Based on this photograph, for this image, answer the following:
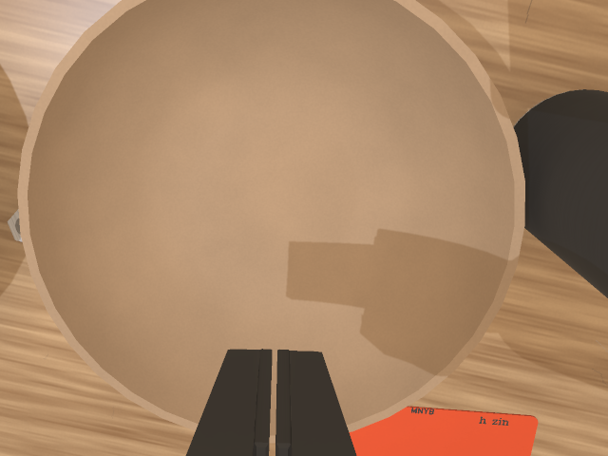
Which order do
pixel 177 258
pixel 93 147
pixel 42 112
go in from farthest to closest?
pixel 177 258, pixel 93 147, pixel 42 112

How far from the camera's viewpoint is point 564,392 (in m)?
0.253

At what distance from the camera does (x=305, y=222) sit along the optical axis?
0.739 feet

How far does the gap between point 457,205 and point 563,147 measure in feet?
0.128

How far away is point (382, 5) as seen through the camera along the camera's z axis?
0.169m

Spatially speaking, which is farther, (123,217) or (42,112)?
(123,217)

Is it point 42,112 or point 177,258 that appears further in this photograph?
point 177,258

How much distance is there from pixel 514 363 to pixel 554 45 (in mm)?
121

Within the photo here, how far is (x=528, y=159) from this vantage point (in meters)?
0.194

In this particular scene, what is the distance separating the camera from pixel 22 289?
0.774ft

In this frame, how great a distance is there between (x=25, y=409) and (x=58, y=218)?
0.107 m

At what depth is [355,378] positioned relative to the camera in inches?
8.45

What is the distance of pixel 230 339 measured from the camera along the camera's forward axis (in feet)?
0.742

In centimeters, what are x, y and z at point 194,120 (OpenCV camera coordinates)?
(-3.8, -3.8, 21.2)

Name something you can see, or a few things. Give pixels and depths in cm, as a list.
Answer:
- bowl (272, 198): 22.2 cm

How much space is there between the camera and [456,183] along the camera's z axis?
7.95 inches

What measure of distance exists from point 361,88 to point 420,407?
0.132 metres

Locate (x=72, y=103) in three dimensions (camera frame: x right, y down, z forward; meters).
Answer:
(-0.069, -0.037, 0.179)
